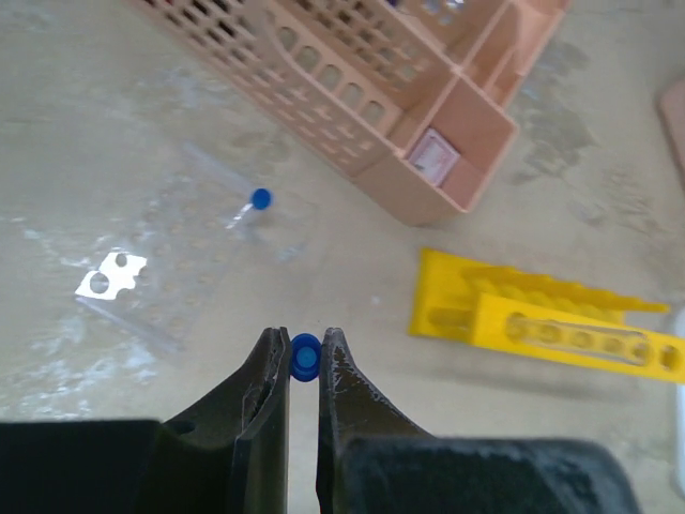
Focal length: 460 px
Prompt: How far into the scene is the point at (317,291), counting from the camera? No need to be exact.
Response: 38 cm

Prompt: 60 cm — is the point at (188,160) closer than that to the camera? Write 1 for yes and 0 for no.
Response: 1

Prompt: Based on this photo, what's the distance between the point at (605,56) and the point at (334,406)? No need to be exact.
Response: 56 cm

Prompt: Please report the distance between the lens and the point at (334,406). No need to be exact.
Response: 8 cm

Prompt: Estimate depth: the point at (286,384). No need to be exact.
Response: 9 cm

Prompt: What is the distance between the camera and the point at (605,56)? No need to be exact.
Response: 50 cm

